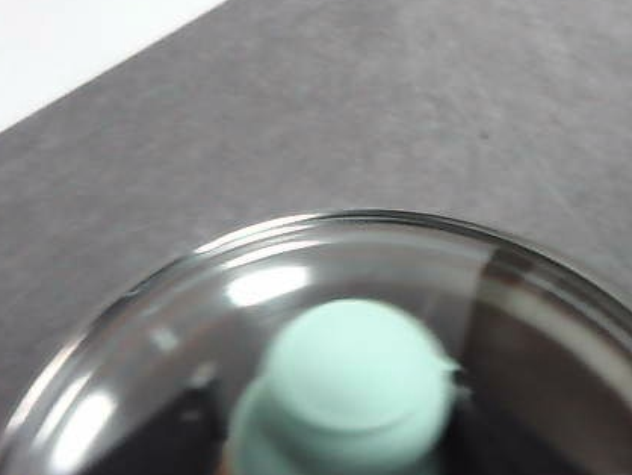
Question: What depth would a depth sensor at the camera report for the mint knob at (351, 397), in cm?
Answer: The depth at the mint knob at (351, 397) is 10.3 cm.

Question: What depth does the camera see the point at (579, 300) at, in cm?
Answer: The estimated depth of the point at (579, 300) from the camera is 16.8 cm.

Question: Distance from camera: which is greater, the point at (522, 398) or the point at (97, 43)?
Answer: Of the point at (522, 398) and the point at (97, 43), the more remote from the camera is the point at (97, 43).

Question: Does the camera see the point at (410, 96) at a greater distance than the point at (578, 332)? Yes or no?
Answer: yes

